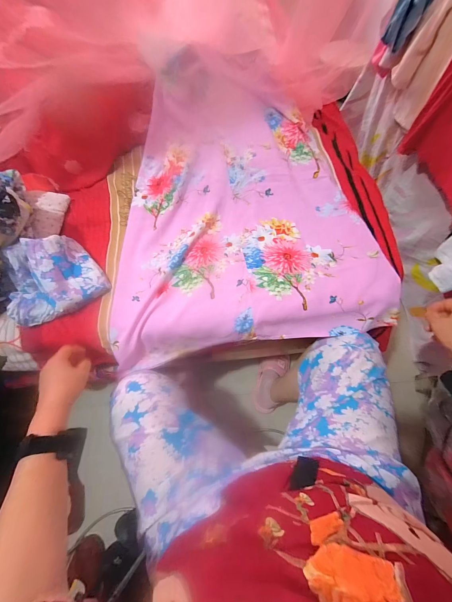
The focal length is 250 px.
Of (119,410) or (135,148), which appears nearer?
(119,410)

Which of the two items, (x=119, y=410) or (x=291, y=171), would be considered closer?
(x=119, y=410)

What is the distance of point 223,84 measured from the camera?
1.879 ft

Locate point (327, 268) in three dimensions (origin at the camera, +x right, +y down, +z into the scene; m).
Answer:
(0.218, -0.070, 0.541)

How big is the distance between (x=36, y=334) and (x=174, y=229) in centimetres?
37.1

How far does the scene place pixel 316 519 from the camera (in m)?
0.269

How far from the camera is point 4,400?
0.683 meters

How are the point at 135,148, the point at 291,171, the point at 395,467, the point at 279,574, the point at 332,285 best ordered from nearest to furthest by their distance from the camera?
1. the point at 279,574
2. the point at 395,467
3. the point at 332,285
4. the point at 291,171
5. the point at 135,148

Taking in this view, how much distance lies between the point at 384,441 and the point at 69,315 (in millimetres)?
629

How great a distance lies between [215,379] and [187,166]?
670 mm

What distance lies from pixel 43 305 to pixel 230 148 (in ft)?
1.756

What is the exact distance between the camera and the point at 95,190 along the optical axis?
653mm

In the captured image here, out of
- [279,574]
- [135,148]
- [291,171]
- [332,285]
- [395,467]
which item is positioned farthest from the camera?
[135,148]

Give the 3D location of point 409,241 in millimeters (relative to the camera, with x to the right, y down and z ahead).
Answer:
(634, -206, 874)

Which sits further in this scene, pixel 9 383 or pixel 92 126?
pixel 9 383

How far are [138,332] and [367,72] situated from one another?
50.27 inches

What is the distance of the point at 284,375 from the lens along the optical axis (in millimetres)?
821

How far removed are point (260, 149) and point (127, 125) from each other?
0.331m

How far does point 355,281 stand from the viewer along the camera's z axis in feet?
1.714

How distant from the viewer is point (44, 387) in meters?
0.389

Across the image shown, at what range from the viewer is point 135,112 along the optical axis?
2.051 ft

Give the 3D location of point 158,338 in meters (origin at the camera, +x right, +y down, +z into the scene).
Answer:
(-0.140, 0.077, 0.523)

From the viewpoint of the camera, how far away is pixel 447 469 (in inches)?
22.79
